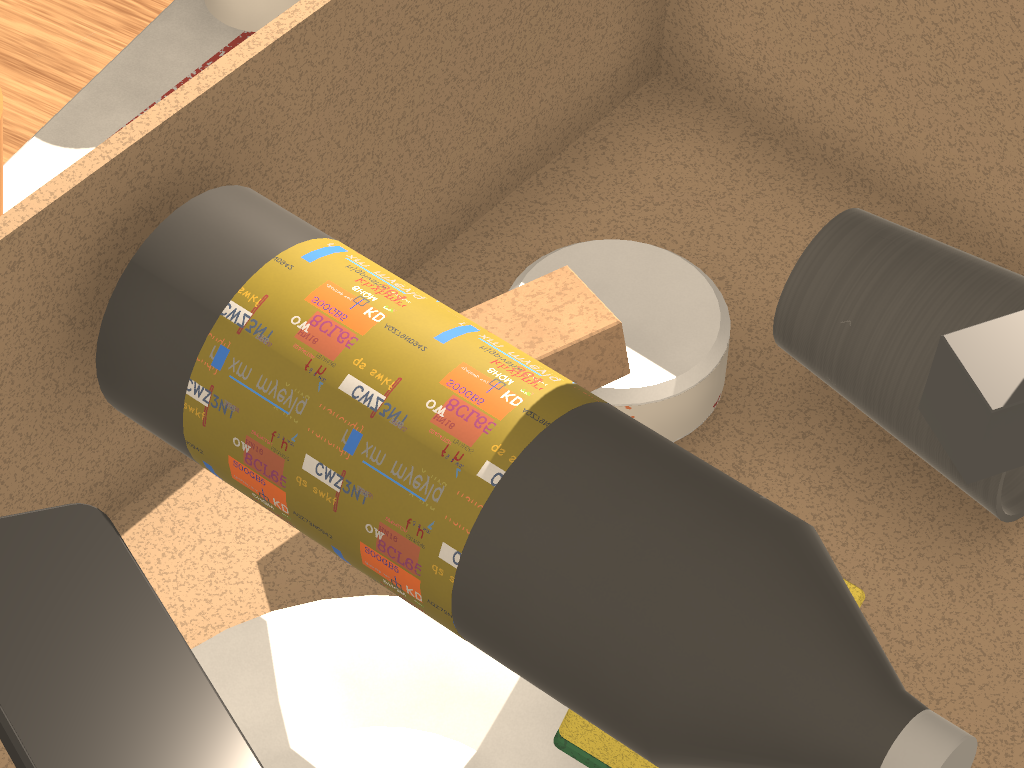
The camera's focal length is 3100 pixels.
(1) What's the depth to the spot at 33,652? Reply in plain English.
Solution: From the lens, the spot at 33,652 is about 37.0 inches away.
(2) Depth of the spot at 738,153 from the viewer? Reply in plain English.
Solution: The depth at the spot at 738,153 is 49.7 inches.
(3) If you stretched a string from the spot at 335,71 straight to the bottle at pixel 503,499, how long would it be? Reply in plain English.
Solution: The 3D distance between the spot at 335,71 and the bottle at pixel 503,499 comes to 8.4 inches.
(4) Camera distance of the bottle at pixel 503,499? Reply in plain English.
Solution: The distance from the camera to the bottle at pixel 503,499 is 37.2 inches.
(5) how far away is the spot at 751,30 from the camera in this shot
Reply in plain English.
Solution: The camera's distance to the spot at 751,30 comes out to 48.9 inches.
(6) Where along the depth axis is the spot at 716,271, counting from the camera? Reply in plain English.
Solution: The spot at 716,271 appears at a camera distance of 47.9 inches.
